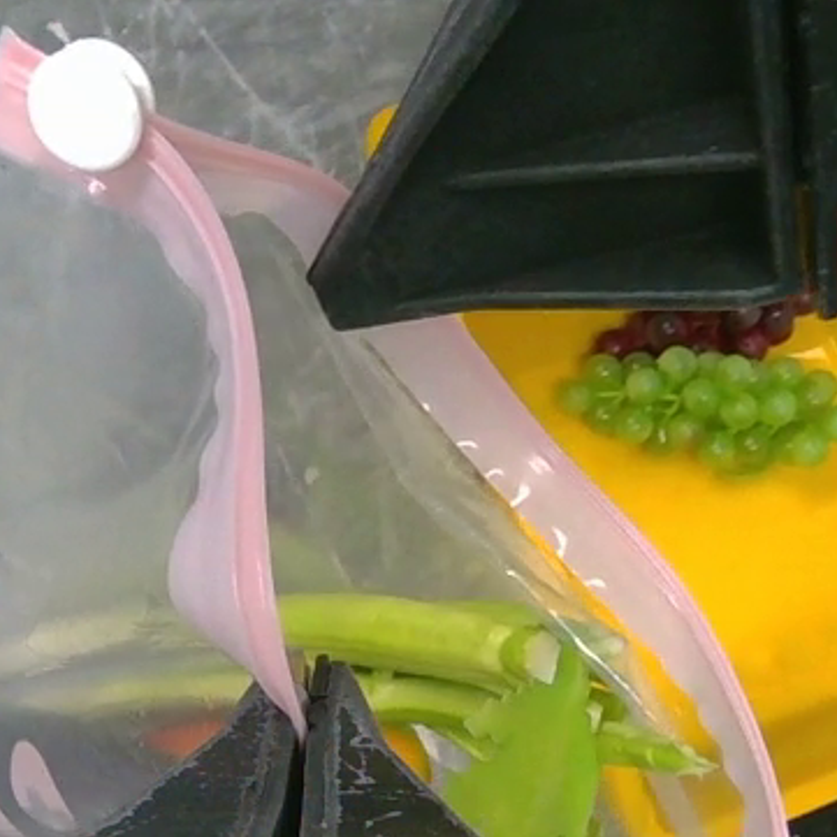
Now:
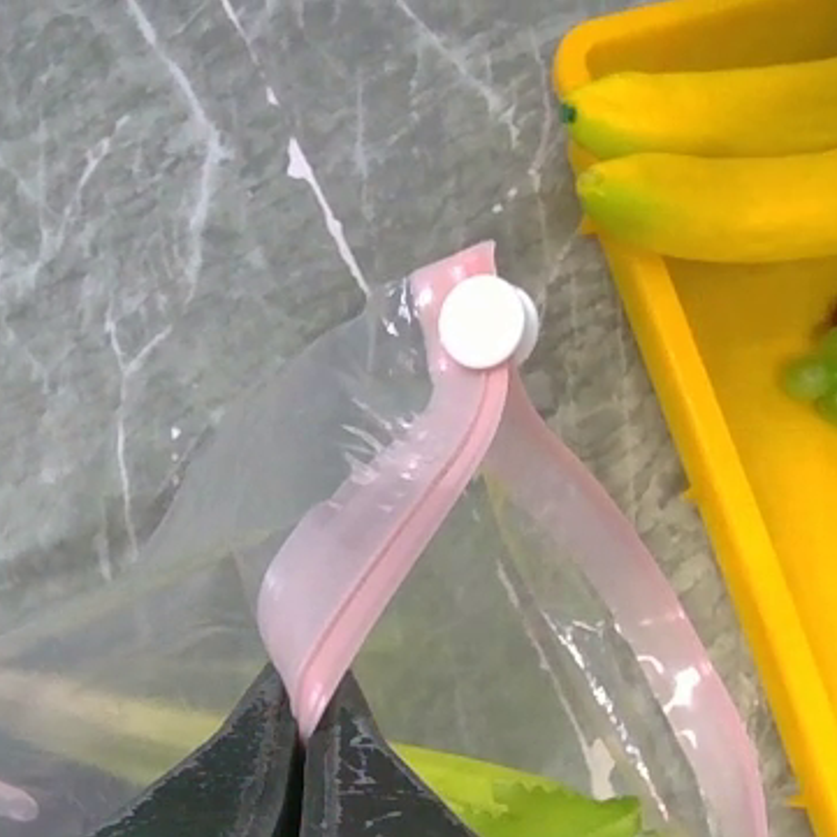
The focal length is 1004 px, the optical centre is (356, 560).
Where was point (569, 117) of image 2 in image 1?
hidden
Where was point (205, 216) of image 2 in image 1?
[68, 259]
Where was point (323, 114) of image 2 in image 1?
hidden
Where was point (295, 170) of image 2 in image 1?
hidden
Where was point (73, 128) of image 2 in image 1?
out of view
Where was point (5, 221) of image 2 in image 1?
out of view
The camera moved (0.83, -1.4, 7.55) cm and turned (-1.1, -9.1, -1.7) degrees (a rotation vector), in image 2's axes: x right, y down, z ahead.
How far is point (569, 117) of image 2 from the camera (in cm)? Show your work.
In image 1: hidden, so can't triangulate
Depth ≈ 34.4 cm
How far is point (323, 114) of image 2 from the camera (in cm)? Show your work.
In image 1: hidden, so can't triangulate
Depth ≈ 45.4 cm
